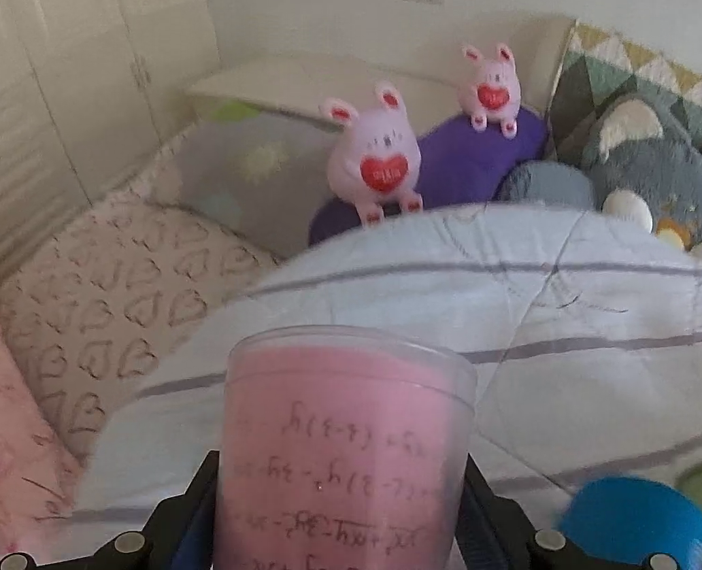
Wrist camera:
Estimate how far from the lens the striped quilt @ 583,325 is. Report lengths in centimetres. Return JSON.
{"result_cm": 21}

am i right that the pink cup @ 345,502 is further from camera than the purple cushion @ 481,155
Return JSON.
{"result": false}

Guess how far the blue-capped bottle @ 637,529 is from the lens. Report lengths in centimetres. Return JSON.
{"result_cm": 9}

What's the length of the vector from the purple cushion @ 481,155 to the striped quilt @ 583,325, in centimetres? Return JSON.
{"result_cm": 49}

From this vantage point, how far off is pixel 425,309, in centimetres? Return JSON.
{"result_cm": 22}

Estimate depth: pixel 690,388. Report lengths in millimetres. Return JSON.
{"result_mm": 179}

